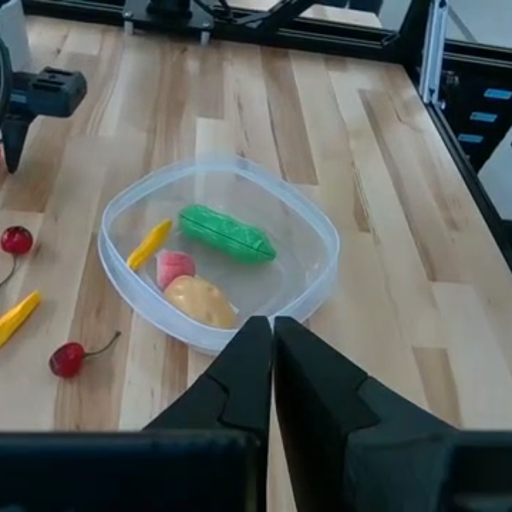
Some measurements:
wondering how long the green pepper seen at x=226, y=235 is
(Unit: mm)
91
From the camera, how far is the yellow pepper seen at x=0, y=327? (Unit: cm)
32.6
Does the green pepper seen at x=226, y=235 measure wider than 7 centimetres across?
No
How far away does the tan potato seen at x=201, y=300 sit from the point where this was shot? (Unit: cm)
34.9
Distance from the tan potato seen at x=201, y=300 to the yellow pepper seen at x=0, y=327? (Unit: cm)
14.4
